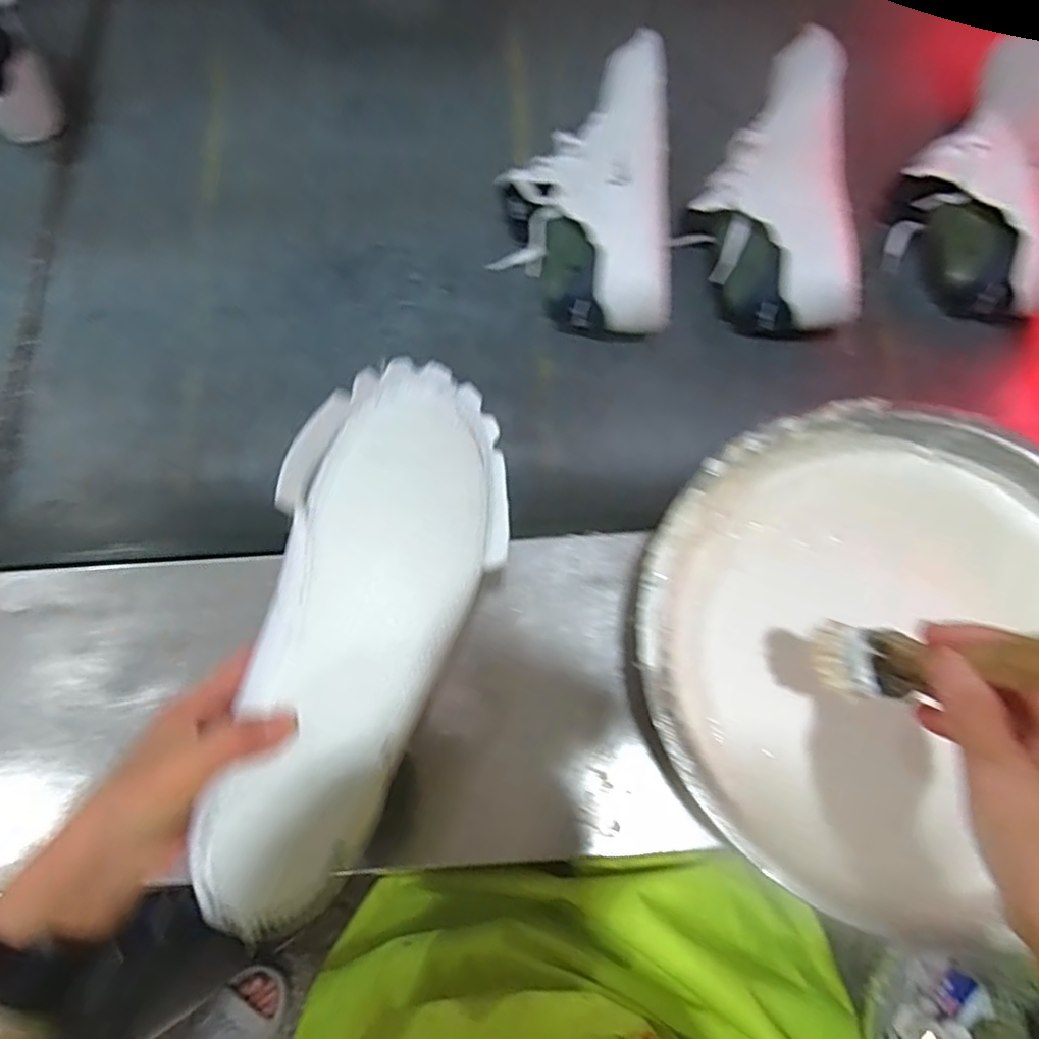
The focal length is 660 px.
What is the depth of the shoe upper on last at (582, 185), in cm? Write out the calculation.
Endpoints: (643, 28), (641, 336)
Actual size ≈ 28.2 cm
Size in pixels = √((643 − 641)² + (336 − 28)²) = 308 px
Depth = focal length × actual size ÷ size in pixels = 660 × 28.2 ÷ 308 = 60.4 cm
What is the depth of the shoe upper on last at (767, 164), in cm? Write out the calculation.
Endpoints: (802, 29), (824, 332)
Actual size ≈ 27.9 cm
Size in pixels = √((824 − 802)² + (332 − 29)²) = 304 px
Depth = focal length × actual size ÷ size in pixels = 660 × 27.9 ÷ 304 = 60.6 cm
